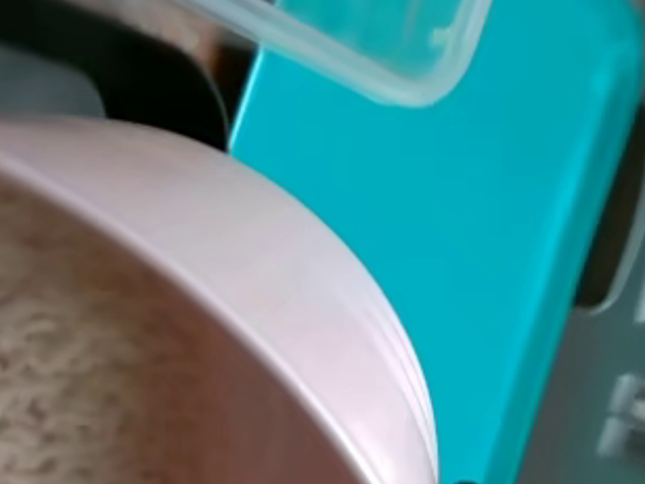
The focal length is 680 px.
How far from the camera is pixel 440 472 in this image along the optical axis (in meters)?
0.389

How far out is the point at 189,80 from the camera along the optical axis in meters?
0.179

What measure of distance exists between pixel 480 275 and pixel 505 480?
0.163 meters

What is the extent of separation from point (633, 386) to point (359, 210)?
10.76 inches

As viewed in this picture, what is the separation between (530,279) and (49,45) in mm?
315

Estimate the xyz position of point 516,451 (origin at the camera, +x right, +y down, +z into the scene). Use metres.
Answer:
(0.130, 0.141, 0.439)

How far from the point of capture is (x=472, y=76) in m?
0.322

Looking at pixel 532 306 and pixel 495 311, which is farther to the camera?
pixel 532 306

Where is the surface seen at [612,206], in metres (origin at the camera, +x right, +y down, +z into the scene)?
(0.211, -0.026, 0.471)

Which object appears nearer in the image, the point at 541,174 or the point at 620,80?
the point at 541,174

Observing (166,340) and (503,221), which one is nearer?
(166,340)

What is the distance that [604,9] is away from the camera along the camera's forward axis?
397 millimetres

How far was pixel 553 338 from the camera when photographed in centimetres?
43.7

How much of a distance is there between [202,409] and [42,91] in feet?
0.342

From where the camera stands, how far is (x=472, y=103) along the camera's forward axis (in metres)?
0.327

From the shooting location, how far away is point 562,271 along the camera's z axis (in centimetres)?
43.6

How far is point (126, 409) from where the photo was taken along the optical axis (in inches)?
5.18

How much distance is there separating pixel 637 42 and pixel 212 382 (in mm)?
401

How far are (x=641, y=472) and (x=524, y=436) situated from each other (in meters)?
0.084

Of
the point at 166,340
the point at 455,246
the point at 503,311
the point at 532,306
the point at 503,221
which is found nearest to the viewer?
the point at 166,340

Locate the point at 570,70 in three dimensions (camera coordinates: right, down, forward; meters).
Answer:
(0.148, -0.103, 0.390)

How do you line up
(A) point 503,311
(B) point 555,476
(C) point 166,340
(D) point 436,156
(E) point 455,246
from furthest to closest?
1. (B) point 555,476
2. (A) point 503,311
3. (E) point 455,246
4. (D) point 436,156
5. (C) point 166,340

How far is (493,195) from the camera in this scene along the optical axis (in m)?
0.359
